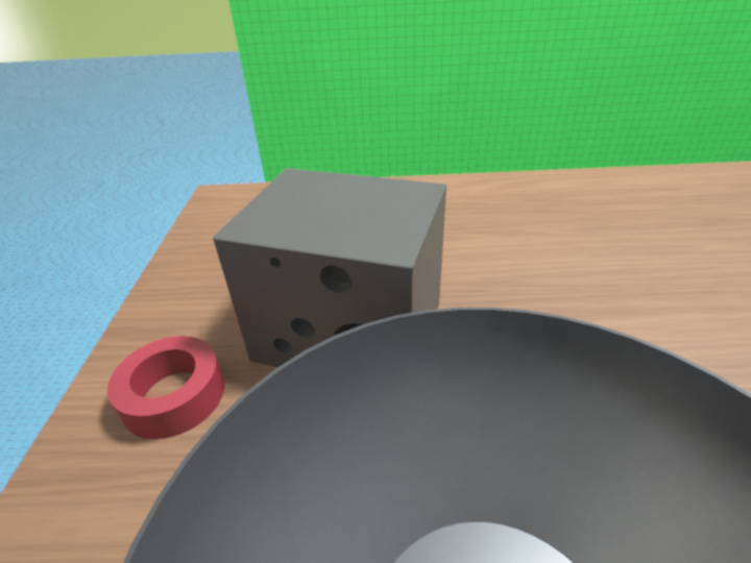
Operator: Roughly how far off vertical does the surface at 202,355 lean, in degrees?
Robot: 90°
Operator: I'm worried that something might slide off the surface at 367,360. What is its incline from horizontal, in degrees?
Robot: 64°
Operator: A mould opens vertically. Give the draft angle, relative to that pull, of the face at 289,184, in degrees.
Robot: 90°
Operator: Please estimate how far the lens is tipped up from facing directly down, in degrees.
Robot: 52°
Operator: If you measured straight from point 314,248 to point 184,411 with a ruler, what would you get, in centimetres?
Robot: 10 cm
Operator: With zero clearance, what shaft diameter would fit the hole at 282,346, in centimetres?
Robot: 1 cm
